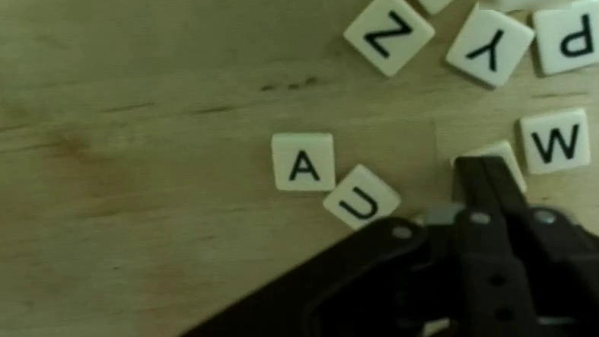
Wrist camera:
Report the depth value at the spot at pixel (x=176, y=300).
21 centimetres

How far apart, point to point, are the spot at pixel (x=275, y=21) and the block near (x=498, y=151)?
8 centimetres

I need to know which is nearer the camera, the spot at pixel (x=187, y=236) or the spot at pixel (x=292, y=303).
the spot at pixel (x=292, y=303)

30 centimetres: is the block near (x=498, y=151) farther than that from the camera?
nope

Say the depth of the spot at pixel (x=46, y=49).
17 centimetres

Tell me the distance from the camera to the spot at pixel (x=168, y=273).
21 centimetres

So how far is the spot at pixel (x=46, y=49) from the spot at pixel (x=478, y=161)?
13 centimetres

